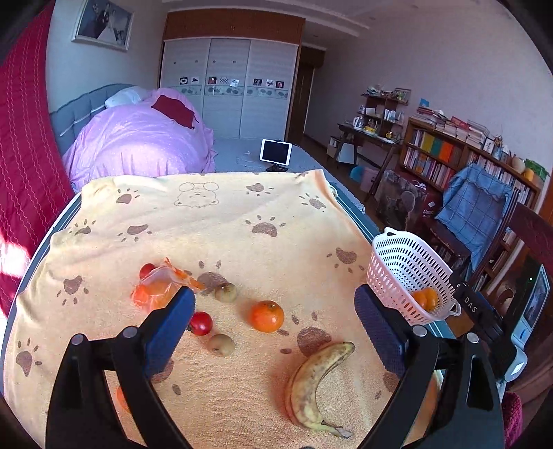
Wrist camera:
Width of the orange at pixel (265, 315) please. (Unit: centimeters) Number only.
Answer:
4.0
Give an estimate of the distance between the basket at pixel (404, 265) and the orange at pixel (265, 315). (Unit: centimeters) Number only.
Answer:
28.6
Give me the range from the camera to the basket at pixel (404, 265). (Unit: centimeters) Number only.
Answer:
34.8
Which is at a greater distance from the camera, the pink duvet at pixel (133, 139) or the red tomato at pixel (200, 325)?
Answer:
pink duvet
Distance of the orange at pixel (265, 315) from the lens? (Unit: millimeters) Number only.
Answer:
225
